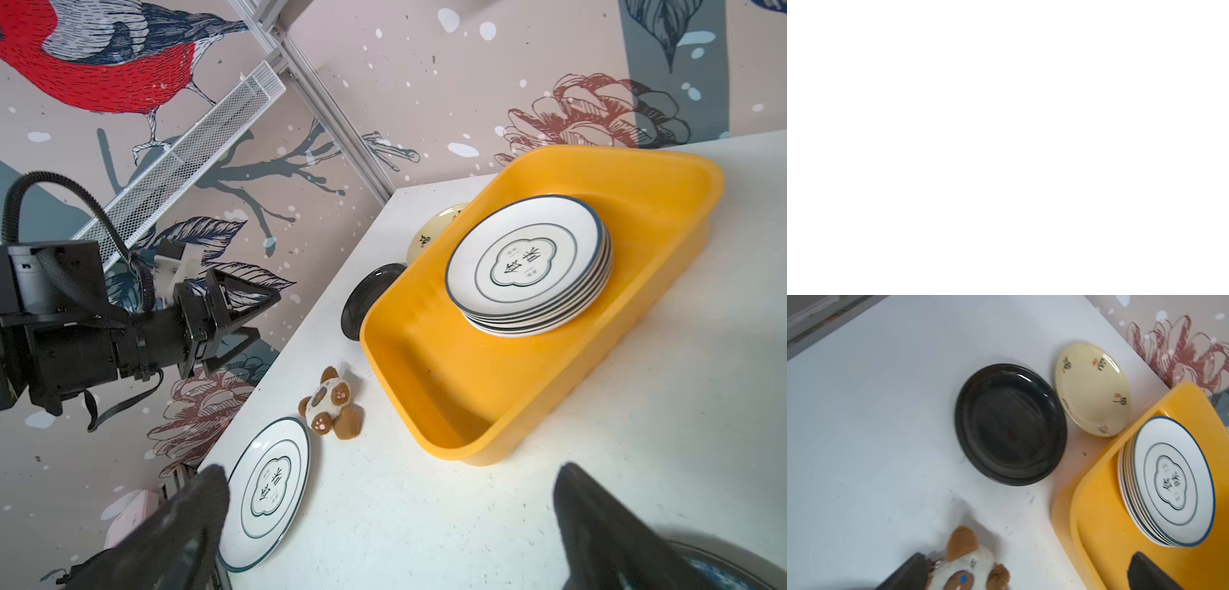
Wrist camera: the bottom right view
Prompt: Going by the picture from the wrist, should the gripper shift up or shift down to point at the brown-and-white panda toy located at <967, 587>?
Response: down

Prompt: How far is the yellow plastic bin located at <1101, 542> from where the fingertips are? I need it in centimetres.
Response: 23.8 centimetres

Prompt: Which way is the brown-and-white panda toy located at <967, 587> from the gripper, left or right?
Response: left

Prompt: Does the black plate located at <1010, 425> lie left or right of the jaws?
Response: left

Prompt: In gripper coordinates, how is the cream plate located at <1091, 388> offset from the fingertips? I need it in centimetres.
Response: right by 11.4 centimetres, up by 0.3 centimetres, forward by 29.3 centimetres

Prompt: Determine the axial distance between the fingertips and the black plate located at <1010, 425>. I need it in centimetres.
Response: 19.9 centimetres

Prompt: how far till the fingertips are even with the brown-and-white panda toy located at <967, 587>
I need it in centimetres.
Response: 5.5 centimetres

